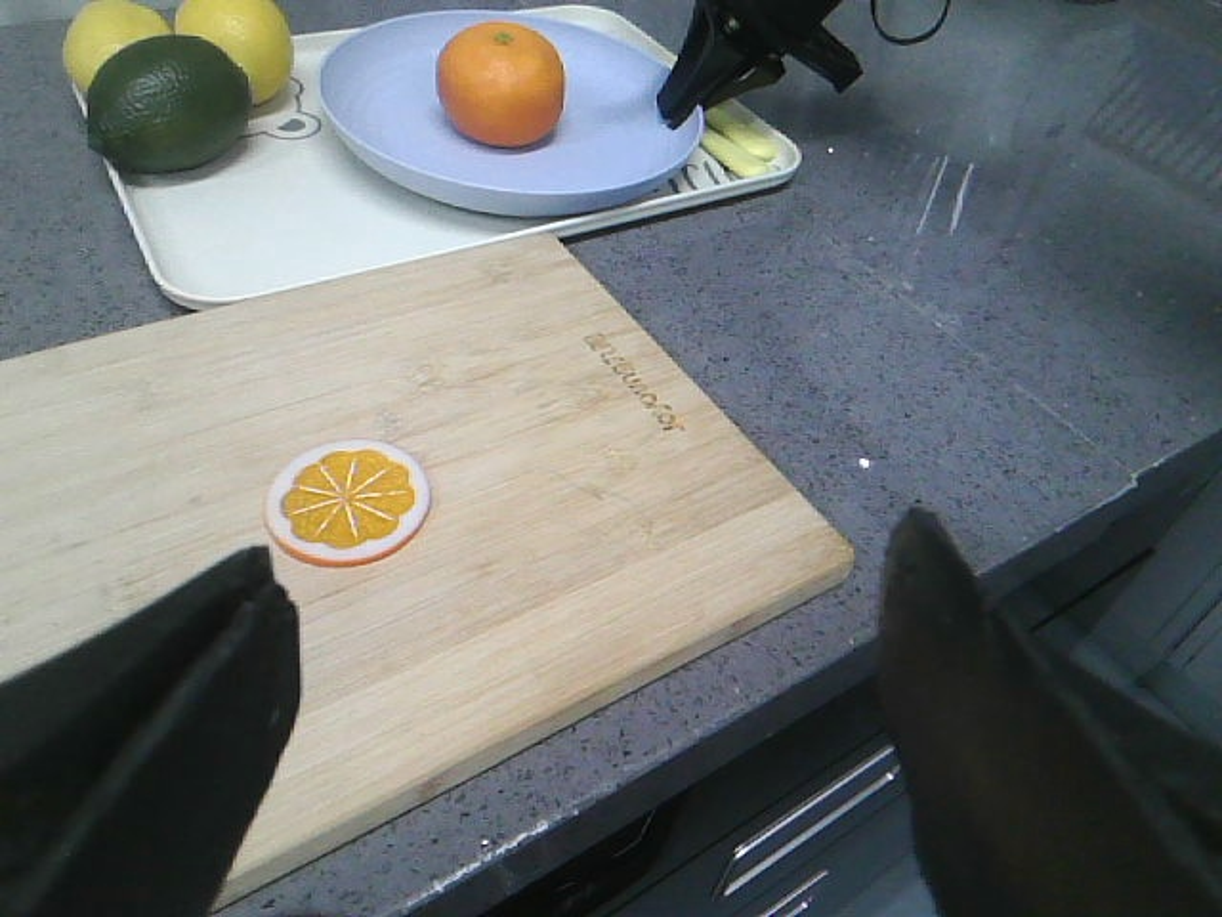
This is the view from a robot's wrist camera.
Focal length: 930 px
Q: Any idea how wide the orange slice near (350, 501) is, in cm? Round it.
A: A gripper closing on the orange slice near (350, 501) needs an opening of about 6 centimeters.
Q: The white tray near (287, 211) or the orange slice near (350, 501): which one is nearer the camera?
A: Of the orange slice near (350, 501) and the white tray near (287, 211), the one nearer the lens is the orange slice.
